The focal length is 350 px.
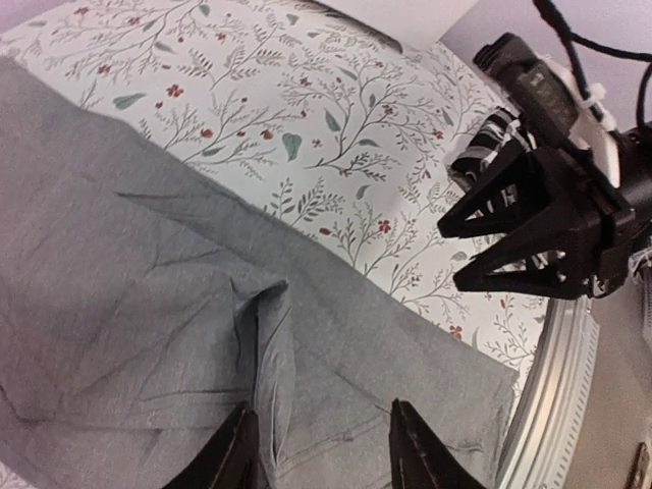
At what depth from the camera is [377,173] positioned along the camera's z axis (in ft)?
1.122

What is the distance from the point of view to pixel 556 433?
30.9 cm

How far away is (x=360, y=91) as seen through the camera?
1.266ft

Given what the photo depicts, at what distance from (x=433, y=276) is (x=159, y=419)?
10.31 inches

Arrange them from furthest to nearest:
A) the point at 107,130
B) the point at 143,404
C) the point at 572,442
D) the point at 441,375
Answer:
the point at 572,442, the point at 441,375, the point at 107,130, the point at 143,404

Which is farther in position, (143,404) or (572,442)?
(572,442)

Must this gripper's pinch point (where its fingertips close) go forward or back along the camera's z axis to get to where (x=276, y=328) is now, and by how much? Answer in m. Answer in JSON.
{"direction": "forward", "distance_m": 0.107}

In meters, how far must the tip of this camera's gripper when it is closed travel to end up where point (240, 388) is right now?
0.134

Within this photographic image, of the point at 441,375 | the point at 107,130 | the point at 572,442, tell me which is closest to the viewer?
the point at 107,130

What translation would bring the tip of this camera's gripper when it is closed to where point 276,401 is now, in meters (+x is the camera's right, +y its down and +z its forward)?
(-0.026, 0.039, 0.086)

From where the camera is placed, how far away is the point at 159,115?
0.271 m

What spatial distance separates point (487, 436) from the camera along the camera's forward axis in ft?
0.877

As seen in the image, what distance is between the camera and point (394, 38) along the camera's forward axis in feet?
1.463

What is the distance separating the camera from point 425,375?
0.266 m

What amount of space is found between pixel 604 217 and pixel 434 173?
258mm

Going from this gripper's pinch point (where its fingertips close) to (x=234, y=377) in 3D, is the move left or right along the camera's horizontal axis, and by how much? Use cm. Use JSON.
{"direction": "left", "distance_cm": 5.8}

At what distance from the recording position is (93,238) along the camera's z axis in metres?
0.197

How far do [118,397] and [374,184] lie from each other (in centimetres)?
28.3

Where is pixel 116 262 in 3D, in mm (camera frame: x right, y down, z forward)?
(-135, 14, 200)

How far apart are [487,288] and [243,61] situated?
322 millimetres

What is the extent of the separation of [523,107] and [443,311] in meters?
0.223

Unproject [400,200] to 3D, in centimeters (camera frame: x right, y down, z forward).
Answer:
(7.8, -4.0, 34.1)

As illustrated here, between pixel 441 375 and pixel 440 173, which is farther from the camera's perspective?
pixel 440 173

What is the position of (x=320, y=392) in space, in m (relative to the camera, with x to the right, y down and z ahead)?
(-0.002, 0.106, 0.226)

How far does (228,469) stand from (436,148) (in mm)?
409

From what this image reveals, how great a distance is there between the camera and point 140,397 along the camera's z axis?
18.3 centimetres

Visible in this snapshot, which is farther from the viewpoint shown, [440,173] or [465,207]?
[440,173]
